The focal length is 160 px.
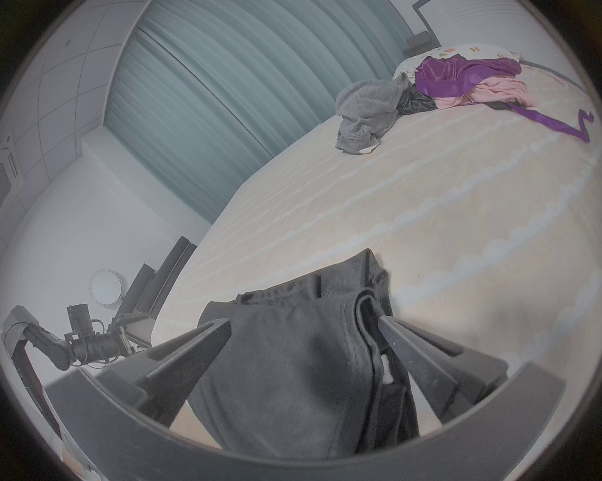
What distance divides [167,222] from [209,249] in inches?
78.86

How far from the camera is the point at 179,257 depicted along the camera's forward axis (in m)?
1.974

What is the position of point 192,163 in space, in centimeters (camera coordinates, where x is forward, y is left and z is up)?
(164.8, 133.1, 94.6)

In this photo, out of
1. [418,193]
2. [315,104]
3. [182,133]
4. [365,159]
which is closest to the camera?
[418,193]

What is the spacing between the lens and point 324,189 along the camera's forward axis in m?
0.302

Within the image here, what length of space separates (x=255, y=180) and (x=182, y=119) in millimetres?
1316

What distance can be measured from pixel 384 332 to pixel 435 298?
0.053 metres

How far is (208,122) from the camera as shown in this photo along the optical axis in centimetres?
128.3

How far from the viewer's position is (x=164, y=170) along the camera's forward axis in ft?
5.733

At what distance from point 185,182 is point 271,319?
2481 millimetres

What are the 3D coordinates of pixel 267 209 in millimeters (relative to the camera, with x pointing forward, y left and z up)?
(449, 93, 89)

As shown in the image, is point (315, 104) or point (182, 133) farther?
point (182, 133)

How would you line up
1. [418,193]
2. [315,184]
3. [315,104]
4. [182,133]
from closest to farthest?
1. [418,193]
2. [315,184]
3. [315,104]
4. [182,133]

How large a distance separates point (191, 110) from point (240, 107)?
570mm

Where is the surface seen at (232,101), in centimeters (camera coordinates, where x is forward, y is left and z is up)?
(114.0, 62.9, 127.3)

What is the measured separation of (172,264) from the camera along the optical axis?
1.870m

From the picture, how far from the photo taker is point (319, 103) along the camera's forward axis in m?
1.117

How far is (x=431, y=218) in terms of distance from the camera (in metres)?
0.131

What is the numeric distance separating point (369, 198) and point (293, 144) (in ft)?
3.499

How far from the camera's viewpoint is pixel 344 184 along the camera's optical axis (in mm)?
267

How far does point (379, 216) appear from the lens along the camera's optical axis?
17.7 centimetres

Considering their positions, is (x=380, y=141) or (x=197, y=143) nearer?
(x=380, y=141)

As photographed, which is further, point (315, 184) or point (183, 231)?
point (183, 231)
